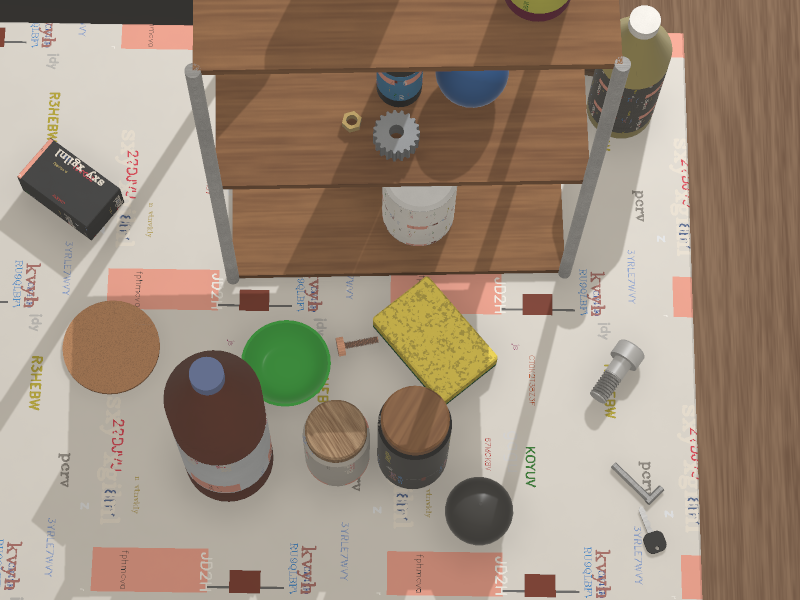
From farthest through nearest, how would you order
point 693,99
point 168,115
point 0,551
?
1. point 693,99
2. point 168,115
3. point 0,551

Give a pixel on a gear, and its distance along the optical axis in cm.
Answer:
(392,127), 190.0 cm

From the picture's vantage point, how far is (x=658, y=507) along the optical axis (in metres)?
2.082

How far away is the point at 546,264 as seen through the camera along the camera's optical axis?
2148 mm

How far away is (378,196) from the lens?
2.168 m

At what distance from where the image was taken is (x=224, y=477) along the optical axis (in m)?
1.976

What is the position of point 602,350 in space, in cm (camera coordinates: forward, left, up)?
(213.1, -20.6, -5.1)

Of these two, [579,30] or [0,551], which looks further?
[0,551]

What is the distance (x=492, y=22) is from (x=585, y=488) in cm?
59.4

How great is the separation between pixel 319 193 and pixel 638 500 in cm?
45.3

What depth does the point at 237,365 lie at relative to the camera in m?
1.857

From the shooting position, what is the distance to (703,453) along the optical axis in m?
2.904

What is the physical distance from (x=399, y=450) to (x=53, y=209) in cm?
47.0

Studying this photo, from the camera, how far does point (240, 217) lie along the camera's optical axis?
2.159m

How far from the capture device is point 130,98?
7.243 ft

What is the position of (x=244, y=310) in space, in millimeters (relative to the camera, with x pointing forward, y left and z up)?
(2138, 158, -11)

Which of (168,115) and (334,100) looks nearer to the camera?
(334,100)

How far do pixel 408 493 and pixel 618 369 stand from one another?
0.800 ft

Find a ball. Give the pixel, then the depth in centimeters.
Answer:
(479, 511), 201.1 centimeters
